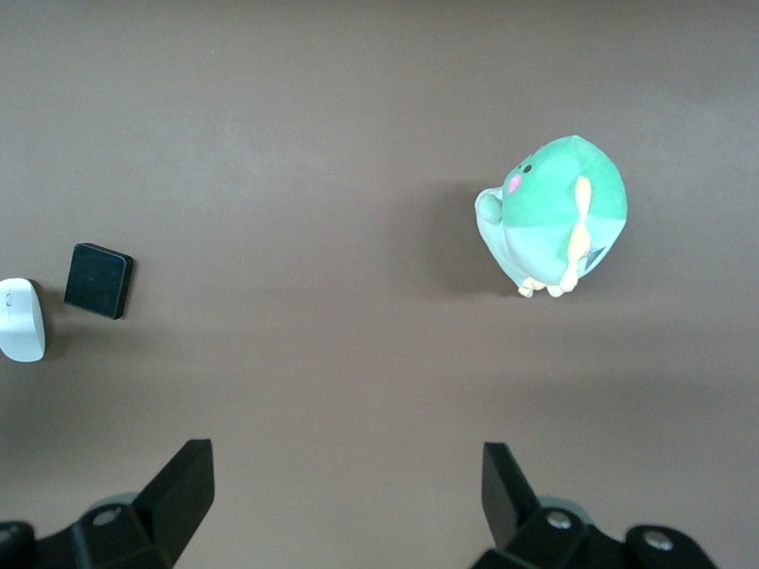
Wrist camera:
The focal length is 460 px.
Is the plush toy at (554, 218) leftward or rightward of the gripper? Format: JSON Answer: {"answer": "right"}
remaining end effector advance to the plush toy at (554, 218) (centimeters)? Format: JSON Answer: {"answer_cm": 21.9}
